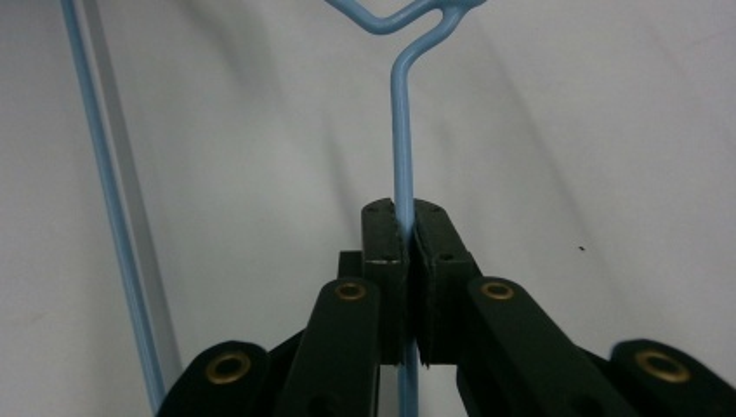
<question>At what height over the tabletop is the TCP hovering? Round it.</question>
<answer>about 2 centimeters</answer>
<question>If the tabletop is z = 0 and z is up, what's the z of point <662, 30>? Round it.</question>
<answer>about 0 centimeters</answer>
